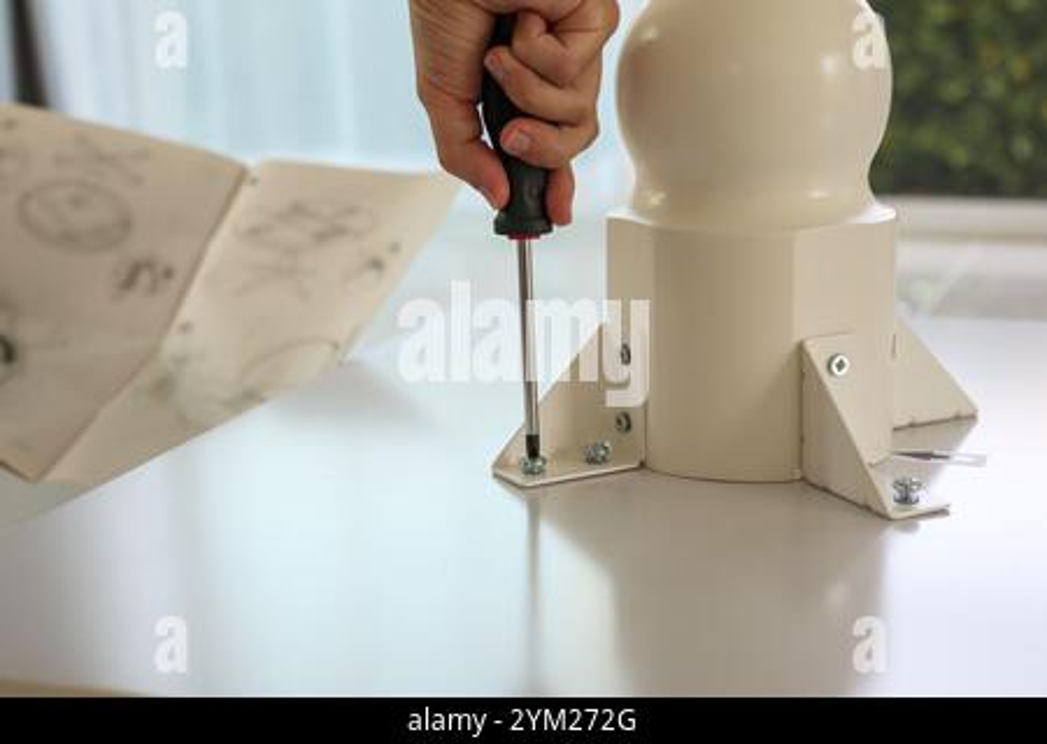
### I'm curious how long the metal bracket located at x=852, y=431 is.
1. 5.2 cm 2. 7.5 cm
2. 7.5 cm

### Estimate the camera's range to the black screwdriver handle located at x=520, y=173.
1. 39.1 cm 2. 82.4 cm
2. 82.4 cm

